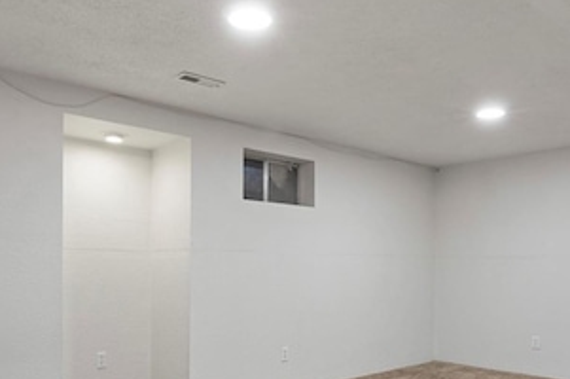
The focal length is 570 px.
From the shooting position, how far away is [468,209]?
20.6ft

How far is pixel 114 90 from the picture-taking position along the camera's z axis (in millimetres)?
3959

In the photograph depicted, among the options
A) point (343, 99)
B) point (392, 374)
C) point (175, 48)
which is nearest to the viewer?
point (175, 48)

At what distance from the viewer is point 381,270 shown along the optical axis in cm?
591

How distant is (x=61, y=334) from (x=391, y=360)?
3521 millimetres

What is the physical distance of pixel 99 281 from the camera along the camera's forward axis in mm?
4547

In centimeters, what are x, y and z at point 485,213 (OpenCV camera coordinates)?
(218, 28, 613)

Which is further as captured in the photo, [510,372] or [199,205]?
[510,372]

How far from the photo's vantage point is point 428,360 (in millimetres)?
6289

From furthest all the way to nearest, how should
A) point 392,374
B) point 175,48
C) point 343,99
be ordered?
point 392,374
point 343,99
point 175,48

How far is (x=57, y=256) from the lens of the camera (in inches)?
145

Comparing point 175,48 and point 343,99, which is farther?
point 343,99

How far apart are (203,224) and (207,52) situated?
158cm

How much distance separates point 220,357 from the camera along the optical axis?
14.5 ft

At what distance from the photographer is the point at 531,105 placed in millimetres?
4148

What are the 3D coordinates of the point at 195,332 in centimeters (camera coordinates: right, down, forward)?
(-68, 111, 429)

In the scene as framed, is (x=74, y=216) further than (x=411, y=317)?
No

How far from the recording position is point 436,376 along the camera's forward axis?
18.1 ft

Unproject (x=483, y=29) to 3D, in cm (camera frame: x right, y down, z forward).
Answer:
(98, -77, 291)

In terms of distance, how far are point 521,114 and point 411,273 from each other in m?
2.41

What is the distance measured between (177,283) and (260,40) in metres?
2.14

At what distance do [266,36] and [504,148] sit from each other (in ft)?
11.1

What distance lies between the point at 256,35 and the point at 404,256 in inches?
149
